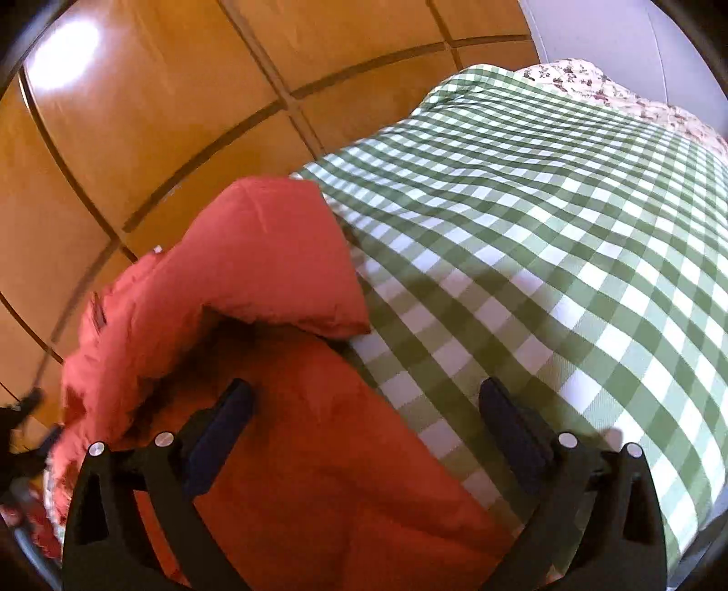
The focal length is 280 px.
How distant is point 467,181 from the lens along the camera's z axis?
0.216 m

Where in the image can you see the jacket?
(254, 282)

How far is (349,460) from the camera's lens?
9.4 cm

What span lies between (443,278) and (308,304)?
7.4 centimetres

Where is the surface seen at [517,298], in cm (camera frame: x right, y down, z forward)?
(7.5, -0.4, 12.0)

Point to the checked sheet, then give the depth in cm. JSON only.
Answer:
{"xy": [568, 227], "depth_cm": 13.4}

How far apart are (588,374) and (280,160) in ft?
1.646

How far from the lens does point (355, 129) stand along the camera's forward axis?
1.450 ft

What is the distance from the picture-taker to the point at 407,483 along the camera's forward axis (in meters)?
0.084

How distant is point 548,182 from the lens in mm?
172

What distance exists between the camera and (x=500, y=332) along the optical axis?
113 mm

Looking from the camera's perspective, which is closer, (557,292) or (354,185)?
(557,292)

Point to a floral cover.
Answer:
(614, 91)

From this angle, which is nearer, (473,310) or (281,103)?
(473,310)

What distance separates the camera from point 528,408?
7.9 centimetres

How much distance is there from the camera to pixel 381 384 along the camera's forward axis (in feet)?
0.398

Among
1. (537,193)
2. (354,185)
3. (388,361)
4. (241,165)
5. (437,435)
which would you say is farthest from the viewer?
(241,165)

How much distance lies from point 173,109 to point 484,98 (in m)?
0.507

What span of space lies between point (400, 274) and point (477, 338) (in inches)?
2.54

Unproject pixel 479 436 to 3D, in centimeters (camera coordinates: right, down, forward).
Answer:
(4.4, 4.9, 9.1)
